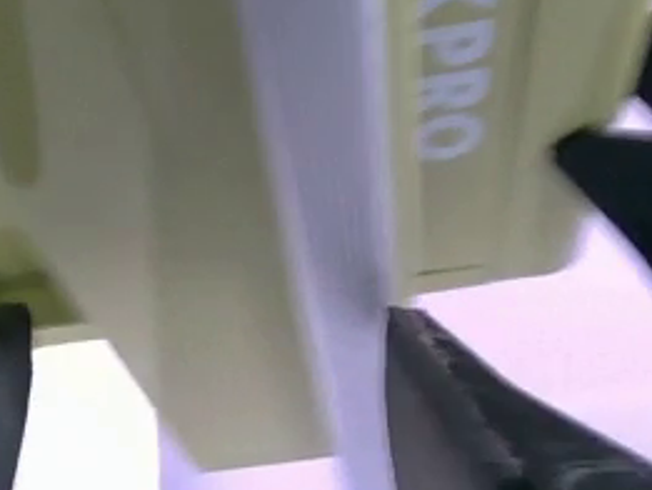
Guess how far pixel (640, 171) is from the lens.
24 cm from the camera.
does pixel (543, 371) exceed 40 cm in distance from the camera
Yep
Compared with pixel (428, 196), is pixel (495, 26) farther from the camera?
Nope
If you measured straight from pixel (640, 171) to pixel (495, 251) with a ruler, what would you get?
I'd say 6 cm.
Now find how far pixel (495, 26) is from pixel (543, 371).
50 cm
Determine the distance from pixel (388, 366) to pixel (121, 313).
Estimated: 8 cm.
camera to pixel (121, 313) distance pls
Estimated at 21 cm.
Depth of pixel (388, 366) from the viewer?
Looks like 14 cm.
